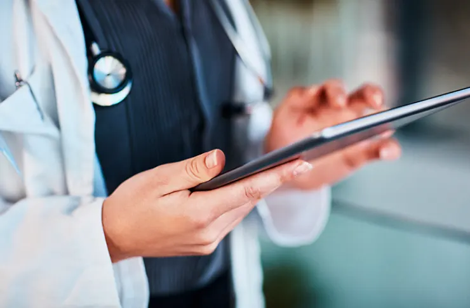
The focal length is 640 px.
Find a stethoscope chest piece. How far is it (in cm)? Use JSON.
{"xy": [108, 77], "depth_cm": 63.3}
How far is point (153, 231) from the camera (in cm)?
58.5
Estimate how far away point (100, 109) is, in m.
0.649
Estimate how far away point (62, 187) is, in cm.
64.5
